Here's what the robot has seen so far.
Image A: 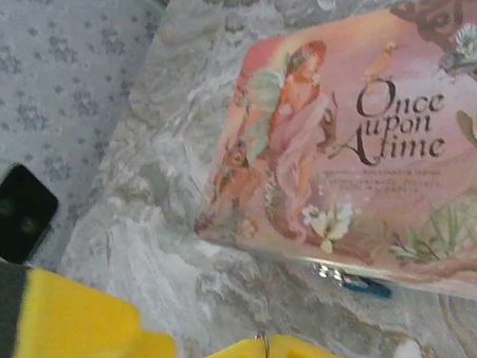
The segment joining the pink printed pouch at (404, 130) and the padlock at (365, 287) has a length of 4.2 inches.
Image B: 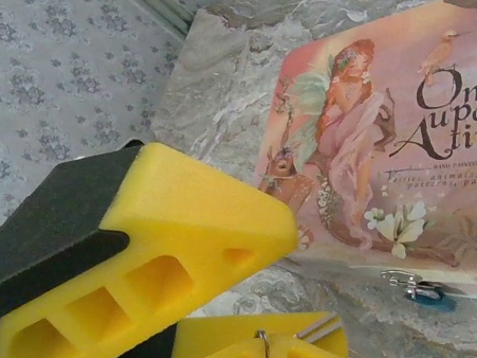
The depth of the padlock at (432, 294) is 9.1 inches.
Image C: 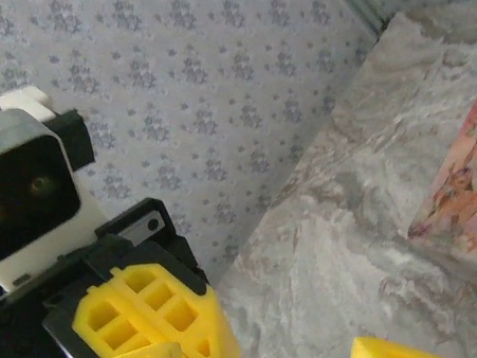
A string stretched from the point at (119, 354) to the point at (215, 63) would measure 24.8 inches.
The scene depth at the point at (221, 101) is 28.6 inches.
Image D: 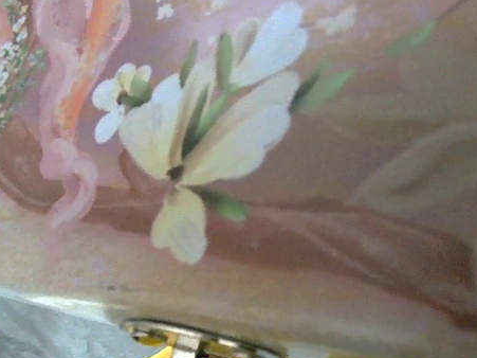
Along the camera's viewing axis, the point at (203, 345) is 2.8 inches out.
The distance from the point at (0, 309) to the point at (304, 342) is 15.1 inches.
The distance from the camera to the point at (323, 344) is 2.3 inches.
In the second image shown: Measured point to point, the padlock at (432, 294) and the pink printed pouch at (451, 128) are 3.8 inches apart.
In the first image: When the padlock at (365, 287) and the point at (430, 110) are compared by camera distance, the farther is the padlock at (365, 287).
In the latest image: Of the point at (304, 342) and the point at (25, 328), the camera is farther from the point at (25, 328).
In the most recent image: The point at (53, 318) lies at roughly 12.6 inches from the camera.
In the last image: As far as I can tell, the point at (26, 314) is 13.4 inches from the camera.
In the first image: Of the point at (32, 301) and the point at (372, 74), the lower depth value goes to the point at (32, 301).
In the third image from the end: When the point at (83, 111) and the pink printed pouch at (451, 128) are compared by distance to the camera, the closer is the pink printed pouch at (451, 128).
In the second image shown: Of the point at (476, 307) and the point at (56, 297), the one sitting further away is the point at (476, 307).
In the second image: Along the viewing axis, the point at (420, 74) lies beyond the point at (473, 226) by 2.2 inches.
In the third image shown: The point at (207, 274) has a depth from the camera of 31.1 inches.
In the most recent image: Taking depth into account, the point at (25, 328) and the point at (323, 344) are 14.0 inches apart.
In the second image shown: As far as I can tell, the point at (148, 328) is 3.2 inches from the camera.
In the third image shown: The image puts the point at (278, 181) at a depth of 31.7 inches.
